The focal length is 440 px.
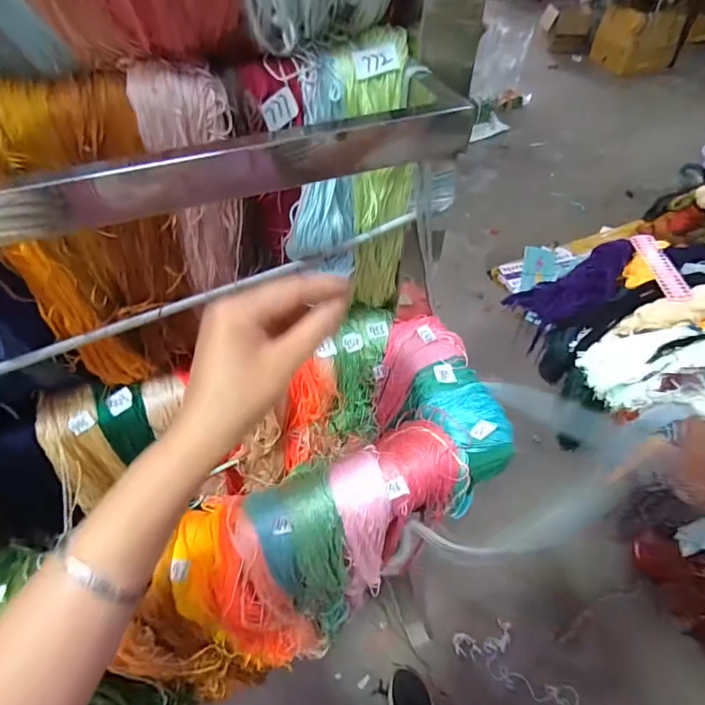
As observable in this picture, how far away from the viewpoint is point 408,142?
0.295 metres

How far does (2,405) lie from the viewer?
441 millimetres

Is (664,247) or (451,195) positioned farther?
(664,247)

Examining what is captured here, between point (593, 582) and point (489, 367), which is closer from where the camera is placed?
point (593, 582)

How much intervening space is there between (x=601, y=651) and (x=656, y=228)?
1147 mm

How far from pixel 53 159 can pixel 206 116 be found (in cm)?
10.4

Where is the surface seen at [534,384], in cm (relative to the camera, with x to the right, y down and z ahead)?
(49.4, 8.6, 119.2)

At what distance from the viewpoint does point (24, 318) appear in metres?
0.377

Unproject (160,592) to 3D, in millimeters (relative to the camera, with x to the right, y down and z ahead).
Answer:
(-174, 217, 399)

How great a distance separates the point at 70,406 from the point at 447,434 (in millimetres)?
411

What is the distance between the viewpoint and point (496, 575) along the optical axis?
3.978 feet

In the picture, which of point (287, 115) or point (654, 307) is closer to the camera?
point (287, 115)

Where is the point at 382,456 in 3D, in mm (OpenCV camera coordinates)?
(31, 109, 462)

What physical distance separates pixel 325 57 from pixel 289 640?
729mm

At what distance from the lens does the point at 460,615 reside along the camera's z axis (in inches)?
46.38

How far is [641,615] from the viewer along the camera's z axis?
1097mm

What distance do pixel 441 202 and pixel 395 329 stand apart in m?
0.169

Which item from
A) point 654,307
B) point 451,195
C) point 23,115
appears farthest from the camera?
point 654,307

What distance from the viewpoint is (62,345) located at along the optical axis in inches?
15.35

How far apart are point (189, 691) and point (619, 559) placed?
3.495ft

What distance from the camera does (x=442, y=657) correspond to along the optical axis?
3.641ft

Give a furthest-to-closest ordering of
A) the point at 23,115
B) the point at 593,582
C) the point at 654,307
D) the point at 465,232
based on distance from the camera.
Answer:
the point at 465,232
the point at 593,582
the point at 654,307
the point at 23,115

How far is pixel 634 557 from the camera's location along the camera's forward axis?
1142mm
